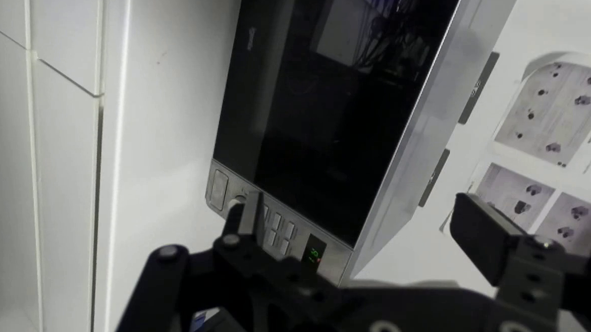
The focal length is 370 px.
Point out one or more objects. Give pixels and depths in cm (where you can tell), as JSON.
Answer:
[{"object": "knob", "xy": [236, 200]}, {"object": "buttons", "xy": [290, 230], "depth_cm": 43.4}]

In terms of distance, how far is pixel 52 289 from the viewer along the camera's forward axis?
59.3cm

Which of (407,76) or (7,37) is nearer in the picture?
(407,76)

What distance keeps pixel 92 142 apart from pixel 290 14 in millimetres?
254

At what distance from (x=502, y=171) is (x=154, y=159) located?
56.4 cm

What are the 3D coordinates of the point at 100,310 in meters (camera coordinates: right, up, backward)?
(-0.264, -0.195, -0.503)

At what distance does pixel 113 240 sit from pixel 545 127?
65.9cm

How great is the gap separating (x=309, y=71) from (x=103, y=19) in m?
0.20

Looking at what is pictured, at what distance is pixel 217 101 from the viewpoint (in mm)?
483

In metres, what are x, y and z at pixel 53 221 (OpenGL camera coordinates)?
(-0.343, -0.079, -0.526)

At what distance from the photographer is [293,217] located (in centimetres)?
42.9

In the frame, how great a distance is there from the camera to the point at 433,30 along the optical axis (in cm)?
29.2

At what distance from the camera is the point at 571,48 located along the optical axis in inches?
22.09

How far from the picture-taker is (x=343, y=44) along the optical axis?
344 mm

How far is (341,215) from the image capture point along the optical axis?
0.39m

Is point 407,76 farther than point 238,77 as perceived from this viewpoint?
No

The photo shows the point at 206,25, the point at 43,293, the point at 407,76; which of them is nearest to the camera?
the point at 407,76

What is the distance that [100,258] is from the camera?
0.47 m
